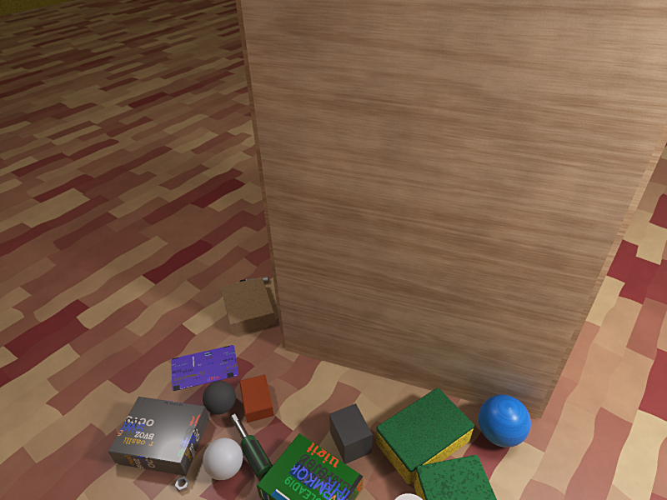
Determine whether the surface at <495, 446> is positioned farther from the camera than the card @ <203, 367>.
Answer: no
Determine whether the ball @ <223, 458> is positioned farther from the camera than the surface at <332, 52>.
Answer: yes
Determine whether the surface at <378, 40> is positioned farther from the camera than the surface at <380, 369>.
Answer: no
